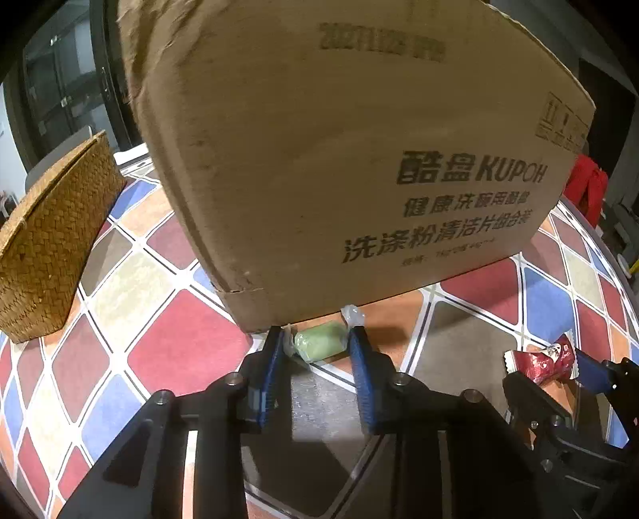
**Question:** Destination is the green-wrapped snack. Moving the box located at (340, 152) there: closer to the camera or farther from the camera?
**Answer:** farther

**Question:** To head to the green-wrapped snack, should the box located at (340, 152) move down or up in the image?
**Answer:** down

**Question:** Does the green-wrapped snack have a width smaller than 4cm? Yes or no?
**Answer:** Yes.

